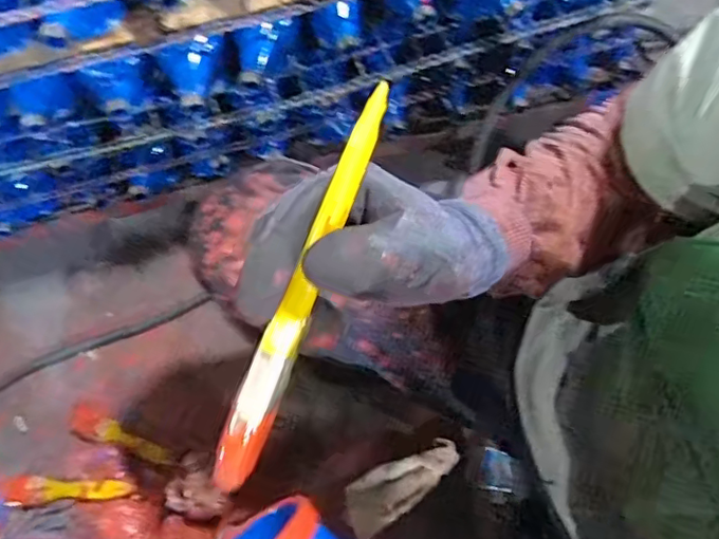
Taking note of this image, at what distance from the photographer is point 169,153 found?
77.2 centimetres

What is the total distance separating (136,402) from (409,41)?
0.607 m

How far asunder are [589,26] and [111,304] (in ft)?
2.489

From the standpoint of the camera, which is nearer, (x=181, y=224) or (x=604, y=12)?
(x=604, y=12)

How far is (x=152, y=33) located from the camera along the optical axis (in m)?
0.619

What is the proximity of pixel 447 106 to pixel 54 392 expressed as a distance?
2.262 feet

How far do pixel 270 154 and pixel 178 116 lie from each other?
16.3 centimetres

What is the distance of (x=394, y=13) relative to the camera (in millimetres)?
720

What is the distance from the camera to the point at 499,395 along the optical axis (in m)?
0.521

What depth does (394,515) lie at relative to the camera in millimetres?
782

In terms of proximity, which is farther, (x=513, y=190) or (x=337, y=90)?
(x=337, y=90)

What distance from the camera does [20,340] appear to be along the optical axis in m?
0.870

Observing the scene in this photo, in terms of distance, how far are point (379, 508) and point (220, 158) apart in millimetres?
503

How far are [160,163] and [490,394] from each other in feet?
1.671

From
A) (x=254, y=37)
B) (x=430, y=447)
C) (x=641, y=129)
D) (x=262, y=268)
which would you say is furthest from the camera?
(x=430, y=447)

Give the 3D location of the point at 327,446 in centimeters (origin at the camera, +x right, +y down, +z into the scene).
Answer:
(-4.4, 23.8, 81.0)

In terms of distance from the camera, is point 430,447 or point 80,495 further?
point 430,447

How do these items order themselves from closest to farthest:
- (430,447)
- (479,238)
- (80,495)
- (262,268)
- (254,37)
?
(262,268) → (479,238) → (254,37) → (80,495) → (430,447)

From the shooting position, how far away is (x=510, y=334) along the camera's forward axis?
501 millimetres

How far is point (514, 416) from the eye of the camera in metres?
0.522

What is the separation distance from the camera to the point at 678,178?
1.145 feet

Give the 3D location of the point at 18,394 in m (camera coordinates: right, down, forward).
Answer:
(-0.496, 0.182, 0.853)

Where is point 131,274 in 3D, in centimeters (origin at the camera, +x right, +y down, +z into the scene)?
(-35.3, 0.7, 91.6)
